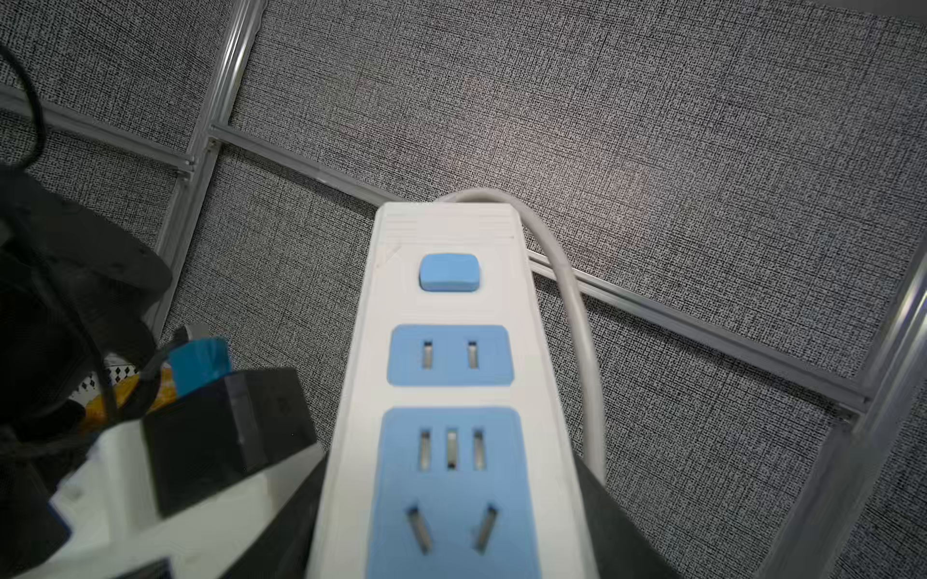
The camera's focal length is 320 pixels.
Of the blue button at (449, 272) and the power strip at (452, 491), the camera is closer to the power strip.
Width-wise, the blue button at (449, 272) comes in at 0.5 inches.
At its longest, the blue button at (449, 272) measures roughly 0.7 inches.
